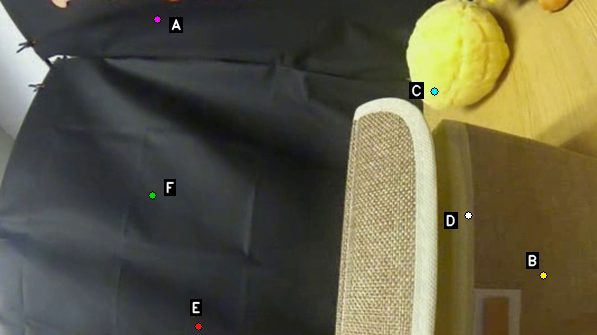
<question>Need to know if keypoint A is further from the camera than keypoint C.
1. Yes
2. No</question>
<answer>1</answer>
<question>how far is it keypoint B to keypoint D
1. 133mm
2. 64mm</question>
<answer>2</answer>
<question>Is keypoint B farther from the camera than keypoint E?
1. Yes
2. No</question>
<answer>2</answer>
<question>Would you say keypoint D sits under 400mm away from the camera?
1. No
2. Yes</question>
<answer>2</answer>
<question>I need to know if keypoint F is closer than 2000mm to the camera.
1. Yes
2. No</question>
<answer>1</answer>
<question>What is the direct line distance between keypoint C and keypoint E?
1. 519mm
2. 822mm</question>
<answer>2</answer>
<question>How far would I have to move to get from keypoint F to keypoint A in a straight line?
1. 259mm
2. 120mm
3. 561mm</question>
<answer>3</answer>
